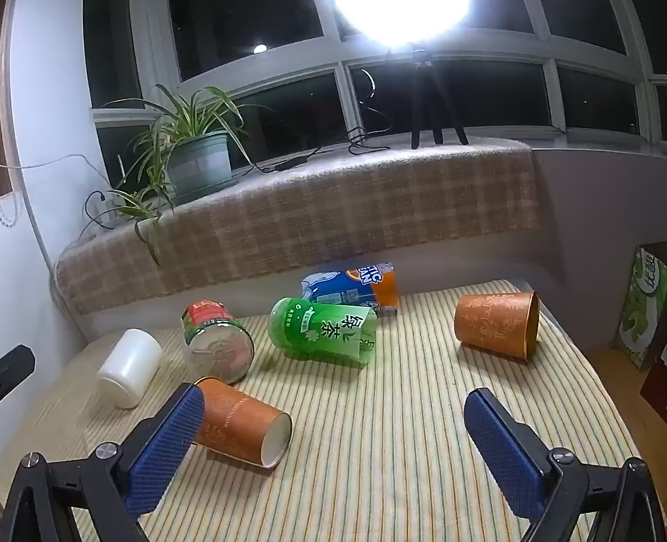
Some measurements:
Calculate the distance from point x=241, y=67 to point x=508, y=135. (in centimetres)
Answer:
108.1 cm
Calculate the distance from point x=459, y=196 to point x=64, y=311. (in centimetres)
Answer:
83.8 cm
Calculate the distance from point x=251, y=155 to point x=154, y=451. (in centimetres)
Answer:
126.4 cm
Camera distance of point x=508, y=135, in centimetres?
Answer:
105.8 cm
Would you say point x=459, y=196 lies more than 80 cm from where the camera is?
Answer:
No
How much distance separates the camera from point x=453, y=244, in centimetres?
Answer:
45.2 cm
